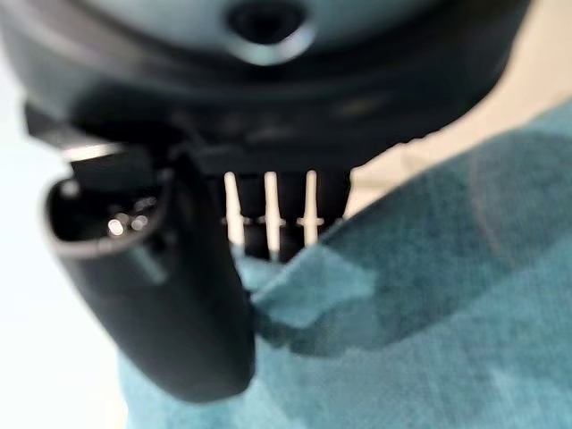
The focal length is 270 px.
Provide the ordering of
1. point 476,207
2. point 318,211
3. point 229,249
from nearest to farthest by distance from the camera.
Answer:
point 229,249
point 476,207
point 318,211

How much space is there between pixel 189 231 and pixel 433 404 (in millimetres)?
98

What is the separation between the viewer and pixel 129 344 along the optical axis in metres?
0.069

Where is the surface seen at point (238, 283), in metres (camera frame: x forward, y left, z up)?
(0.081, 0.014, -0.018)

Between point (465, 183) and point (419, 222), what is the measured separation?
0.076ft

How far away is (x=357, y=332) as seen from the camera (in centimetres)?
10.5

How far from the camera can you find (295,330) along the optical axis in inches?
4.42

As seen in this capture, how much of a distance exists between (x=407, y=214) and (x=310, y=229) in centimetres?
5.7

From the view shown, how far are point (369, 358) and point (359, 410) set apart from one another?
1.8 cm

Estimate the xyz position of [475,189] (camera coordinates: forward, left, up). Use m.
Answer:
(0.104, -0.073, 0.013)

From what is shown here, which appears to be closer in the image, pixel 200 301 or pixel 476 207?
pixel 200 301

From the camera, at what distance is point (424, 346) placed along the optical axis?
0.098m

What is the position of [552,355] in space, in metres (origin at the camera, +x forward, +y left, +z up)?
(0.082, -0.083, -0.041)

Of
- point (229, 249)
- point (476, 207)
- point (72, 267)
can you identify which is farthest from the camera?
point (476, 207)

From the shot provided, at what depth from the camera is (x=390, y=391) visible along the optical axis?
0.314 feet

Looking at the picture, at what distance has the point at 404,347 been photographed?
10.0 cm

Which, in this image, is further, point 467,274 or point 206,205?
point 467,274

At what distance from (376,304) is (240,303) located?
0.179ft

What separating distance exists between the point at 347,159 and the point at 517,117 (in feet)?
0.813

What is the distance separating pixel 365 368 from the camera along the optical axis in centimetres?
10.1

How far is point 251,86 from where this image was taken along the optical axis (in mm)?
47

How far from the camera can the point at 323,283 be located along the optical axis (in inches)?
4.34

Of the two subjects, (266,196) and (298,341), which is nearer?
(298,341)
